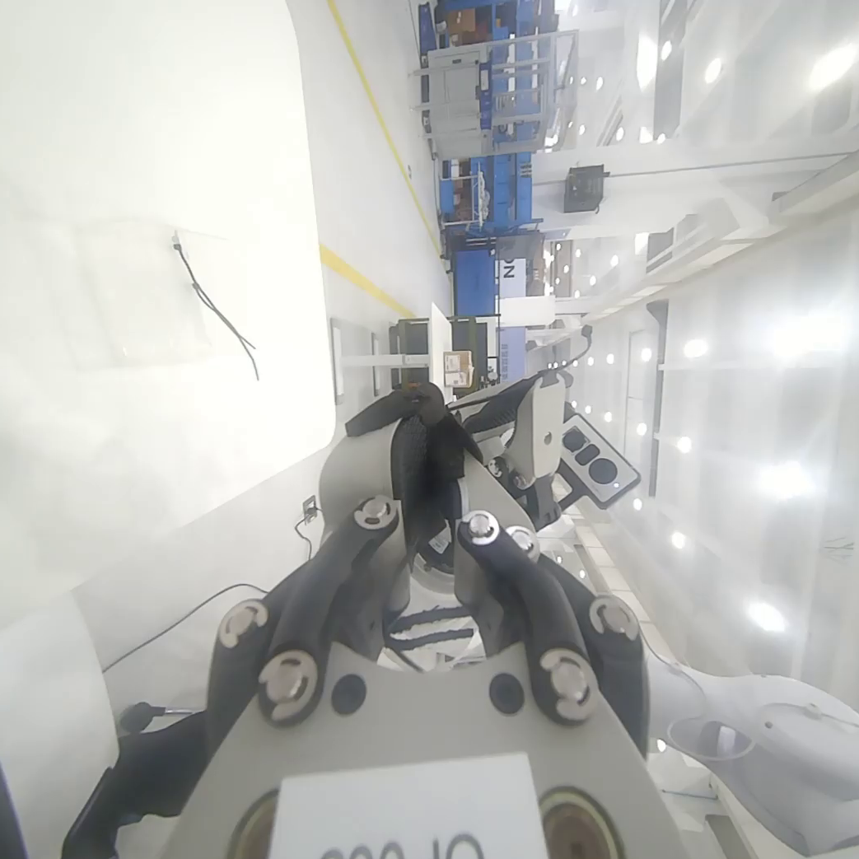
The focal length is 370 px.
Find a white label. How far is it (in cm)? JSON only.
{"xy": [407, 814], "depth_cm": 4.6}
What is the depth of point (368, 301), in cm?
264.1
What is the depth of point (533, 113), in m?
4.323
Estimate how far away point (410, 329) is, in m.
3.118
